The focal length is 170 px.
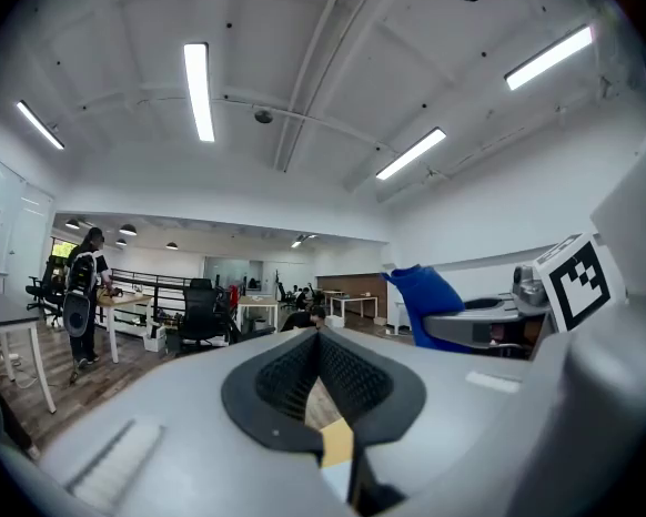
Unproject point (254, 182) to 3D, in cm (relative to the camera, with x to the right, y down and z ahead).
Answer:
(-129.6, -143.6, 284.3)

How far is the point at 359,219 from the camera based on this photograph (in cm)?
379.1

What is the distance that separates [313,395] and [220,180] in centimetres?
352.4

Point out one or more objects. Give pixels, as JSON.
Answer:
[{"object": "cloth", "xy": [422, 297]}]

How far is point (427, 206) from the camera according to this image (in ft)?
10.743

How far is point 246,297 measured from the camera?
359.5 cm

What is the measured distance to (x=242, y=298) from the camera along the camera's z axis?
3.418 metres

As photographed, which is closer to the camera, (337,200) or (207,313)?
(207,313)

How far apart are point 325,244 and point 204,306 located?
5.018m

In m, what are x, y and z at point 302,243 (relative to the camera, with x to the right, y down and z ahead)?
(-0.729, -0.529, 5.856)

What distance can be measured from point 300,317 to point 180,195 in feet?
9.598

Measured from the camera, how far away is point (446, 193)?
9.365 ft

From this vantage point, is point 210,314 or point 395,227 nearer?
point 210,314

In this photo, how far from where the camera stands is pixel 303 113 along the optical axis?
1.858m

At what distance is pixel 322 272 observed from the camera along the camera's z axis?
6644 mm

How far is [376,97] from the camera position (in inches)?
64.70

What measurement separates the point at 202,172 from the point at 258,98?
1.658 metres

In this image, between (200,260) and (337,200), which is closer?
(337,200)
